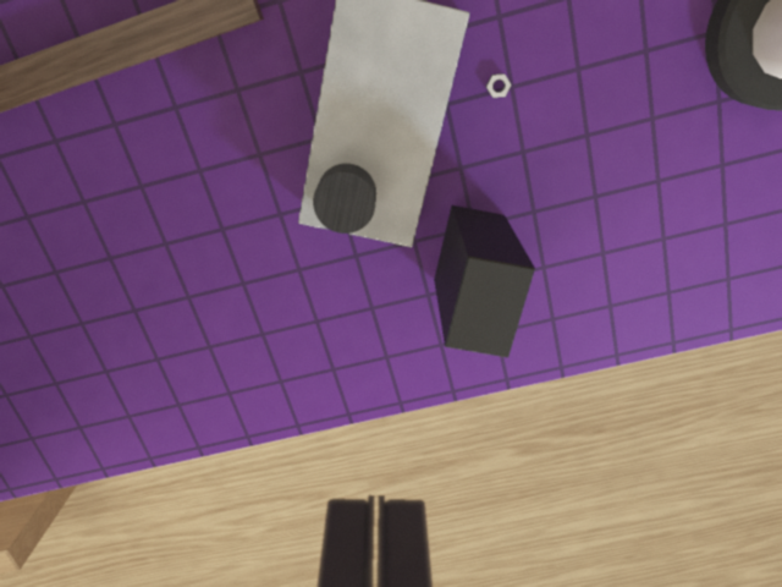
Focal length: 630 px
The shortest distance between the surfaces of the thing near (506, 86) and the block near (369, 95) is 2.5 cm.
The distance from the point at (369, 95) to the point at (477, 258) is 11.3 cm.
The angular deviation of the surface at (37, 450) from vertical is 90°.
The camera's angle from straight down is 24°.
